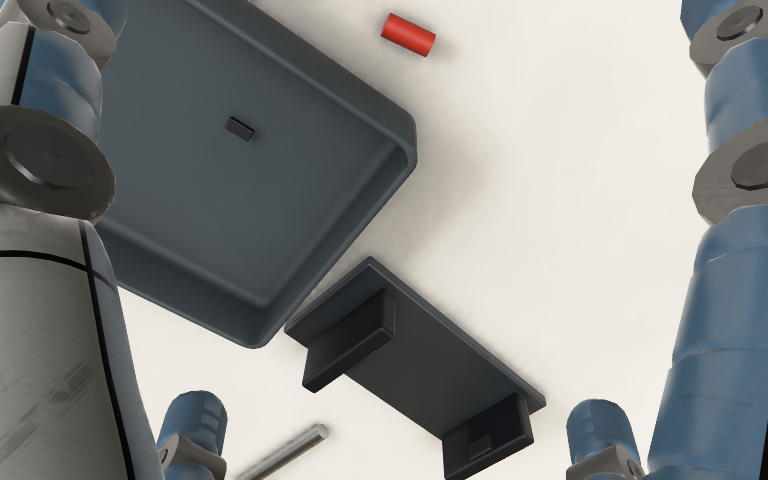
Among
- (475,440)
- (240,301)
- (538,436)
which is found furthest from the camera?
(538,436)

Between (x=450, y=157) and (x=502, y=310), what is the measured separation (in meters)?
0.099

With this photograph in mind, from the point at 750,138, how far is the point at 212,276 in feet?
0.925

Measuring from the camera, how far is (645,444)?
0.389 meters

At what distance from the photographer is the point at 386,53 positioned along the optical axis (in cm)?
24.8

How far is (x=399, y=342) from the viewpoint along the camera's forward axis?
0.332 metres

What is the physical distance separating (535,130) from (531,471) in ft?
0.833

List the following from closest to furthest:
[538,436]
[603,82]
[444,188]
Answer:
[603,82] < [444,188] < [538,436]

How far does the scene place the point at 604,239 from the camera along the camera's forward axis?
0.298 meters

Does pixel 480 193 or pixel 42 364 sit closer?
pixel 42 364

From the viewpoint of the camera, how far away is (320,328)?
12.88 inches

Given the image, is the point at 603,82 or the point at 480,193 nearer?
the point at 603,82

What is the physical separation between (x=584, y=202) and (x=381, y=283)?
0.108m

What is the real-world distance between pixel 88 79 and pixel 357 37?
183 mm

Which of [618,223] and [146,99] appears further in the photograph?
[618,223]

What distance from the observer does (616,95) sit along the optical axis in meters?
0.256

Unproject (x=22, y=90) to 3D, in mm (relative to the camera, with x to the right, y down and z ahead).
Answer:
(-40, -16, 66)

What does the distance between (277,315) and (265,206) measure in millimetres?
54

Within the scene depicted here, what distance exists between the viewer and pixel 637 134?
26.6cm

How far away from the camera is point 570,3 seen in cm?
23.5

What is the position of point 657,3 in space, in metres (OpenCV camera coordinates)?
(0.107, -0.093, 0.234)

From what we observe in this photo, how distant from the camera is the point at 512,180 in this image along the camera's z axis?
0.281m

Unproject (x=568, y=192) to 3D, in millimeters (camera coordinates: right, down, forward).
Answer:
(88, -23, 284)
